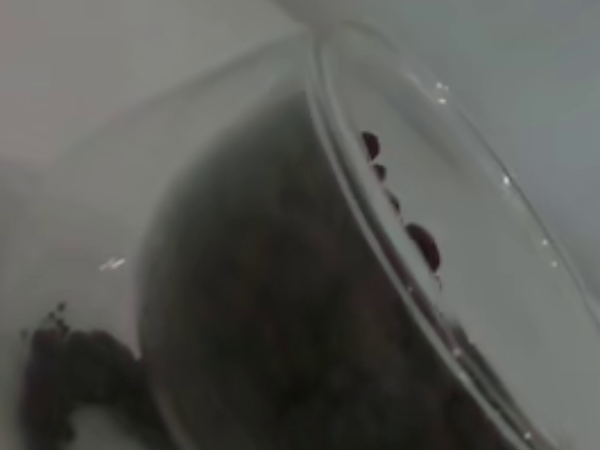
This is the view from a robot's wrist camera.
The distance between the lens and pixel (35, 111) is 11.3 in.
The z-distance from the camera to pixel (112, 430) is 9.2 in.
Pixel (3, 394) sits 8.8 in from the camera.
